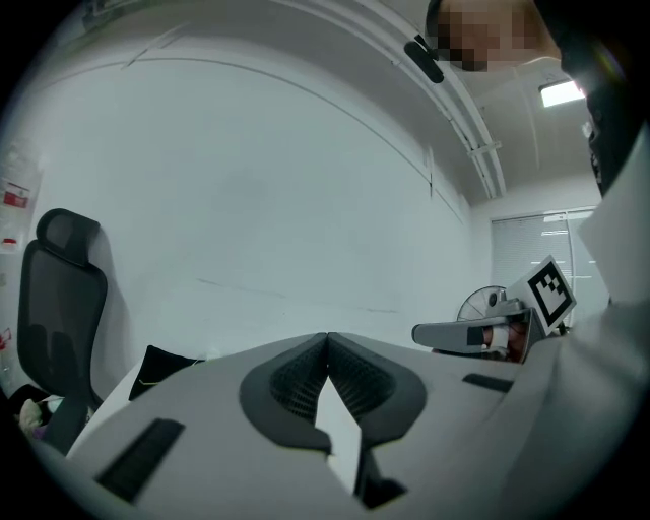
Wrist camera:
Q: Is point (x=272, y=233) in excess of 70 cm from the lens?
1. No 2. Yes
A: 1
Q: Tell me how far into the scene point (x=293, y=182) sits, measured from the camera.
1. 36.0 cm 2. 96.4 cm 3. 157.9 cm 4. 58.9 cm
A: 4
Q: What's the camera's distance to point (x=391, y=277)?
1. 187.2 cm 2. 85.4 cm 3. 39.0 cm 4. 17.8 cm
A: 2
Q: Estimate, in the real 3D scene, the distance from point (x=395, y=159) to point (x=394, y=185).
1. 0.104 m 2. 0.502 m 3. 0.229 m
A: 3
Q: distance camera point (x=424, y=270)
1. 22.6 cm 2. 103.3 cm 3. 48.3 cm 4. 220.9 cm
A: 2
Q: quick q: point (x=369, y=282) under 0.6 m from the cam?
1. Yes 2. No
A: 2
